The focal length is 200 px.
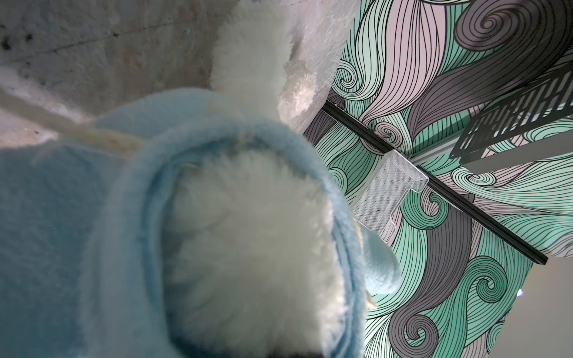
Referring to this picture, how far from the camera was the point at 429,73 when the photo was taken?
0.51 m

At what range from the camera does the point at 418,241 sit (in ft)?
2.52

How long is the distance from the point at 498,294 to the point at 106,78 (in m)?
1.17

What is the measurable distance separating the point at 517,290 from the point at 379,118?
0.78m

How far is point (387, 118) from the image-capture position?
0.71 metres

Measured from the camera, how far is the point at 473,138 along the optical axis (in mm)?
435

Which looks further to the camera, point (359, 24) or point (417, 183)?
point (417, 183)

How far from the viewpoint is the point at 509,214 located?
70.3 cm

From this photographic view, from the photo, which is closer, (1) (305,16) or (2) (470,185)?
(1) (305,16)

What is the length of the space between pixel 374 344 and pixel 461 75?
0.80 m

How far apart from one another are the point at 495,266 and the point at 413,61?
780 mm

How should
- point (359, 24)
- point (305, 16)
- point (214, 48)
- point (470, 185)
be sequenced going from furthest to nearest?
point (470, 185) → point (359, 24) → point (305, 16) → point (214, 48)

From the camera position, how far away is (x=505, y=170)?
0.58 meters

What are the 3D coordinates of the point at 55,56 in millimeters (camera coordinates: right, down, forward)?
(-98, -49, 87)

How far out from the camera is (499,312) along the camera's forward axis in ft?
2.40

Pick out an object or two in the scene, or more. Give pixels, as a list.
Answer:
- blue hem [139,192]

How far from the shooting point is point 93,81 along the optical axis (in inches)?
4.07

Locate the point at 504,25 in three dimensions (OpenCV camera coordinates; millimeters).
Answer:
(383, -253, 373)
